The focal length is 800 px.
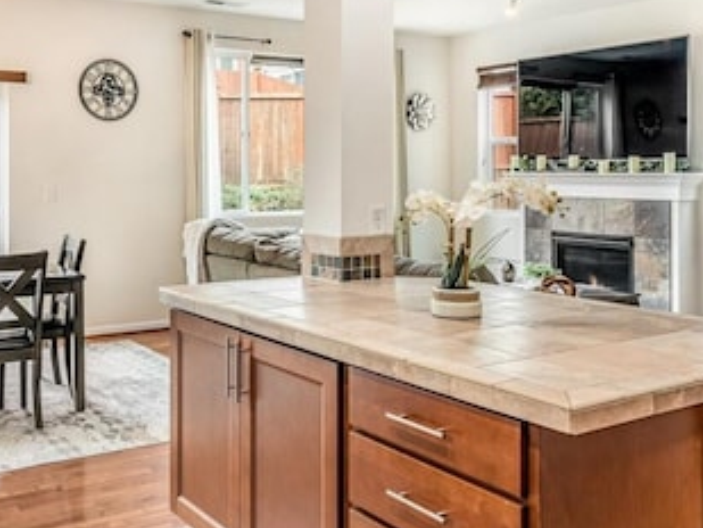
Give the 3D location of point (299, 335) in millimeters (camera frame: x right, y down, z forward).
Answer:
(-145, 188, 2155)

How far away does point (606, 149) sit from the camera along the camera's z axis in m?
7.00

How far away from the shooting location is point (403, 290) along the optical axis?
2.88 metres

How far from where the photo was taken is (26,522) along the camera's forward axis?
2978mm

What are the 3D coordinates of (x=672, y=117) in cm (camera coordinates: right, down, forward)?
(246, -116, 660)

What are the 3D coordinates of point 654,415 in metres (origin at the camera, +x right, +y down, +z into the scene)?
(0.60, 0.30, 1.77)

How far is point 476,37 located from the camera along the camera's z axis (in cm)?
832

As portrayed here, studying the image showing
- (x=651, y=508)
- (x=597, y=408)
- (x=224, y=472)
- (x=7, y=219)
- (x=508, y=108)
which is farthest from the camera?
(x=508, y=108)

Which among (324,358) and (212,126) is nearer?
(324,358)

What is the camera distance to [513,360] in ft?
6.02

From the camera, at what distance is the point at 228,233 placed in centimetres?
600

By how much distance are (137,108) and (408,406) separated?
522cm

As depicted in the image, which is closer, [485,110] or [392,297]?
[392,297]

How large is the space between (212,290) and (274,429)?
0.62 meters

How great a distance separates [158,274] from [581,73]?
4009 millimetres

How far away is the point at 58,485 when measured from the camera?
131 inches

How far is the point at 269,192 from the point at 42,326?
3509 millimetres

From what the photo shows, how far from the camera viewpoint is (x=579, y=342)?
80.7 inches

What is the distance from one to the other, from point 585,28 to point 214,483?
19.7 ft

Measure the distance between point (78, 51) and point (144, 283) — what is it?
200cm

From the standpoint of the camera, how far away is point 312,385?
215 cm

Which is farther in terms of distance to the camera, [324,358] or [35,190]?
[35,190]

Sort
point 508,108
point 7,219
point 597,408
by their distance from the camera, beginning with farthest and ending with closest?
point 508,108
point 7,219
point 597,408
